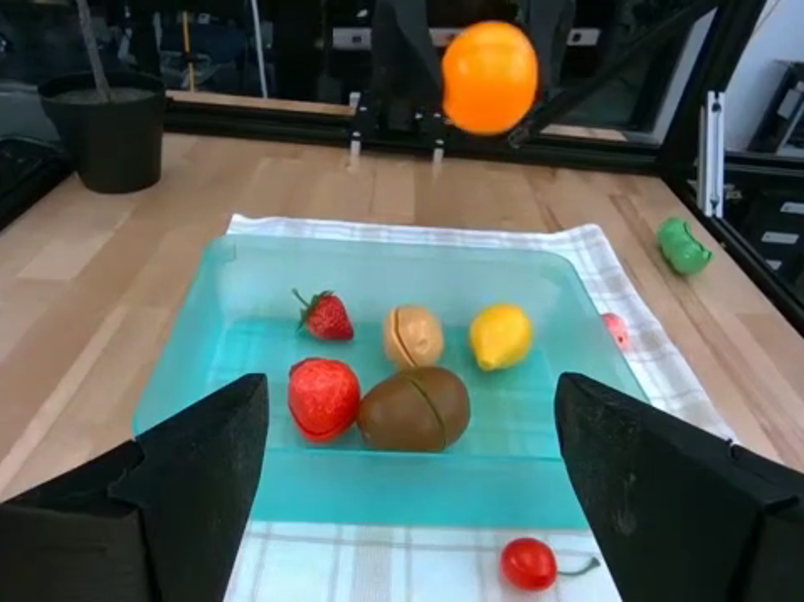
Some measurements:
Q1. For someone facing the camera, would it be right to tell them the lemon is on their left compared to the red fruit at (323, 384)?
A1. Yes

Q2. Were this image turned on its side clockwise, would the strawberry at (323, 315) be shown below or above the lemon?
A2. Above

